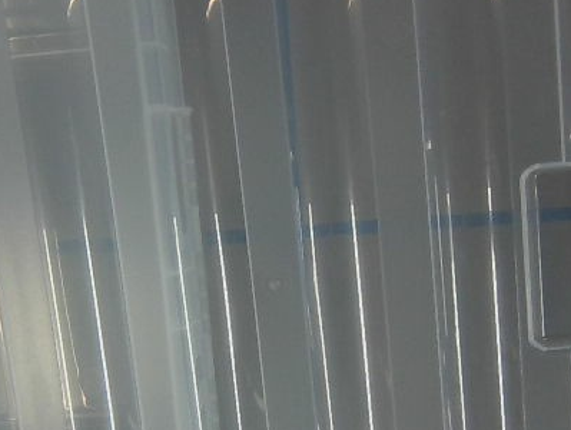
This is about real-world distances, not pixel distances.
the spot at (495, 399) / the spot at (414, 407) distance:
6.1 centimetres
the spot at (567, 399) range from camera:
49.0 centimetres
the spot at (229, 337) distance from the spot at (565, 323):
24.9 centimetres
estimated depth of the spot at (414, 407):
49.3 centimetres
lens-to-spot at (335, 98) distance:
47.7 centimetres
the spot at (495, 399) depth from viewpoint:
49.1 centimetres
